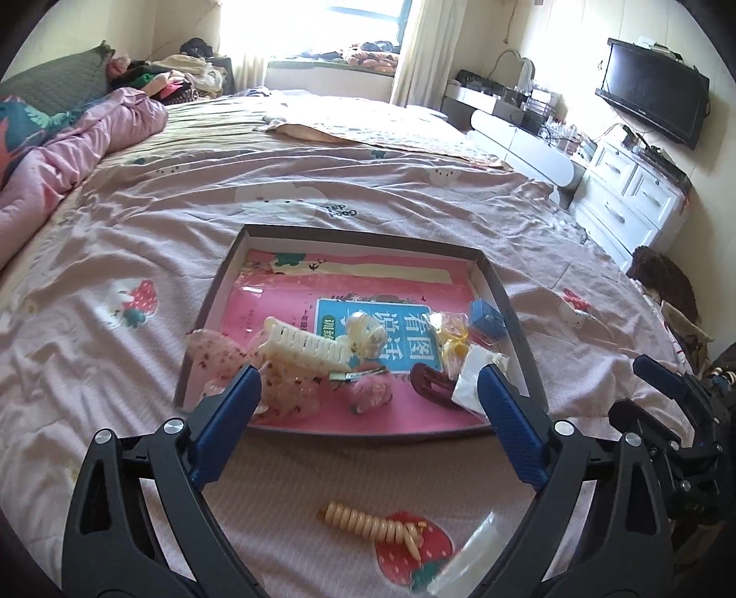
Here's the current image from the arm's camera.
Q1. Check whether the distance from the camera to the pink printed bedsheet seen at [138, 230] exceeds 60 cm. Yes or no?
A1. No

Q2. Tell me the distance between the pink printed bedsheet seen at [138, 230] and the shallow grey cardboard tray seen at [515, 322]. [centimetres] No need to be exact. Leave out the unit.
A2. 51

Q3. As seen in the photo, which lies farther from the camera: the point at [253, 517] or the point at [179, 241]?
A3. point at [179, 241]

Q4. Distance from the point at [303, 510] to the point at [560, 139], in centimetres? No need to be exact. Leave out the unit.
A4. 216

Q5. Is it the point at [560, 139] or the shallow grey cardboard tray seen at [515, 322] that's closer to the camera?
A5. shallow grey cardboard tray seen at [515, 322]

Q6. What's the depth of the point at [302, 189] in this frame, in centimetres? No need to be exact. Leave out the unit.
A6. 43

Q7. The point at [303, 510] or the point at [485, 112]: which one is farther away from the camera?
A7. point at [485, 112]

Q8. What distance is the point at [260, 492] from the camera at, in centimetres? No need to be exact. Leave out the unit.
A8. 15

